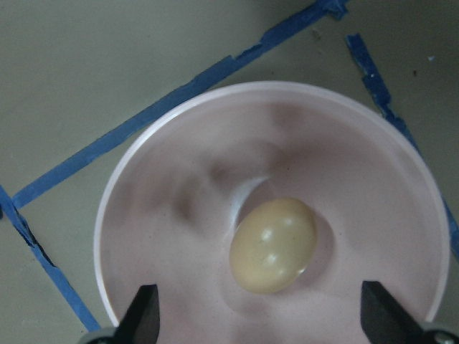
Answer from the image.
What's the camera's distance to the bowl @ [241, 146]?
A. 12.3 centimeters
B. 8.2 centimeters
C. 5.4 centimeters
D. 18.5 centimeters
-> D. 18.5 centimeters
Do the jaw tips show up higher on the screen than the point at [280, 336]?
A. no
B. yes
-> B. yes
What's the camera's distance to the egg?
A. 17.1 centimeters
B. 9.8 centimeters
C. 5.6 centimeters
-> A. 17.1 centimeters
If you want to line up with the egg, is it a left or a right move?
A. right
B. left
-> A. right
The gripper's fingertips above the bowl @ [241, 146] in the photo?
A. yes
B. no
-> B. no
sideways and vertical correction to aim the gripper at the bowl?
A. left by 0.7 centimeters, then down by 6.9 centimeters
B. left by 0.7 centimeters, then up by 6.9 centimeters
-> B. left by 0.7 centimeters, then up by 6.9 centimeters
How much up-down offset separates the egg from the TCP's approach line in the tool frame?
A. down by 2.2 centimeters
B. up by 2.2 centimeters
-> B. up by 2.2 centimeters
